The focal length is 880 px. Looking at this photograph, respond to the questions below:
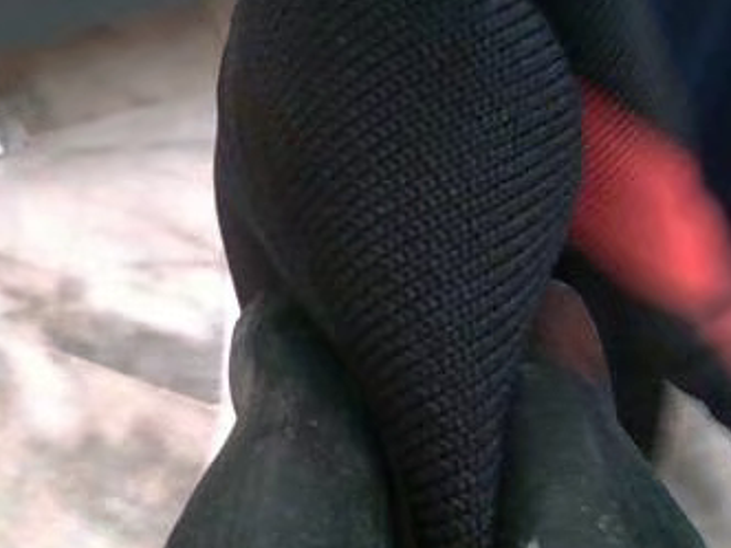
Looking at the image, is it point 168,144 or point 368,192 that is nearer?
point 368,192

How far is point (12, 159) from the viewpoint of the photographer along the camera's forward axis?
1.02 metres

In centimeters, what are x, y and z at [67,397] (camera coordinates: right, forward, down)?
(-28.8, 83.8, 11.9)

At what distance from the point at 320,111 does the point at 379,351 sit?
1.9 cm

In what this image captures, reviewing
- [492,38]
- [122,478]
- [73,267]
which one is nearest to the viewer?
[492,38]

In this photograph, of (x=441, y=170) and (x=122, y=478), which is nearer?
(x=441, y=170)

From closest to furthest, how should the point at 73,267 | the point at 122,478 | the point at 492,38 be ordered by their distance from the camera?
the point at 492,38 < the point at 122,478 < the point at 73,267

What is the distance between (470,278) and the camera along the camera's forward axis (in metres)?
0.07

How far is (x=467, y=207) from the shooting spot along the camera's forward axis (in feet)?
0.21

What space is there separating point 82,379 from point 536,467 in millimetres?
841

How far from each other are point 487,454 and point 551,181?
21 mm

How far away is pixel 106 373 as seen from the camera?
2.798ft

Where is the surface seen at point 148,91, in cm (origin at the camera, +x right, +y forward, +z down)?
(-27.0, 108.9, -22.7)

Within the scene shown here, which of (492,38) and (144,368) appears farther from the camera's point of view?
(144,368)

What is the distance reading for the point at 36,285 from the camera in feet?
3.01

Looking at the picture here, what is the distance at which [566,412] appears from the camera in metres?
0.07

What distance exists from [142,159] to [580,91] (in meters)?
1.00

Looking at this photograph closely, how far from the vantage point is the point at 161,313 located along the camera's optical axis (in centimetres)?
89.2

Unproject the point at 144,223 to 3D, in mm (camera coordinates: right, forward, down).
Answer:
(-244, 963, -56)

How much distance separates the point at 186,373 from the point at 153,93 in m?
0.41

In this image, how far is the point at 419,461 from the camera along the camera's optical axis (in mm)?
64

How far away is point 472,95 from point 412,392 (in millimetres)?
22

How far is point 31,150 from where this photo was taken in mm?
1034
